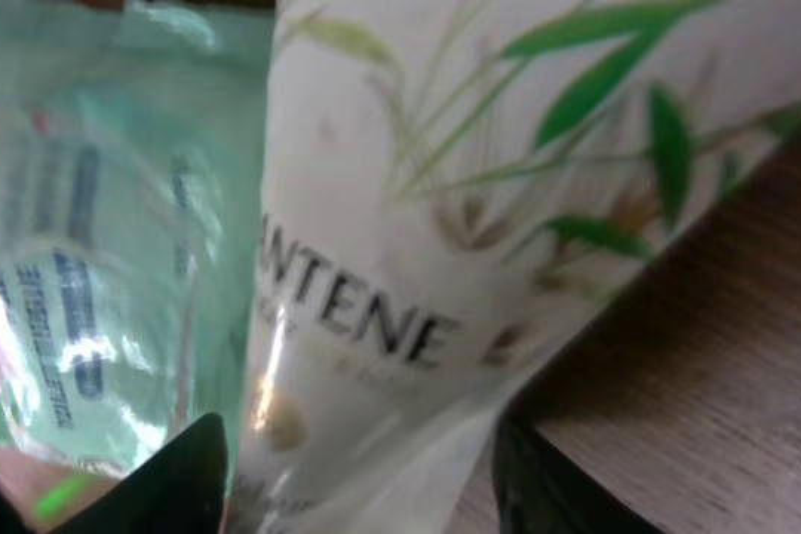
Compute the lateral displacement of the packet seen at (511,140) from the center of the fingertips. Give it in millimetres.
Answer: right: 21 millimetres
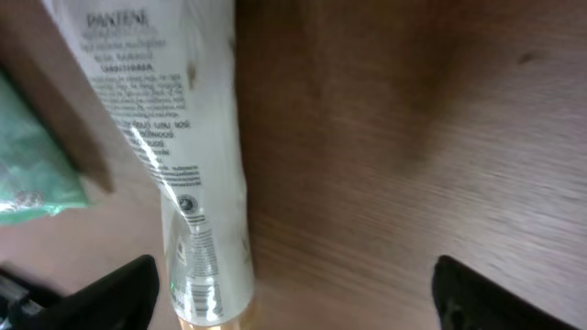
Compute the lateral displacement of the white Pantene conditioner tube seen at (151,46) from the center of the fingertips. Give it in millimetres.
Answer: left: 37 millimetres
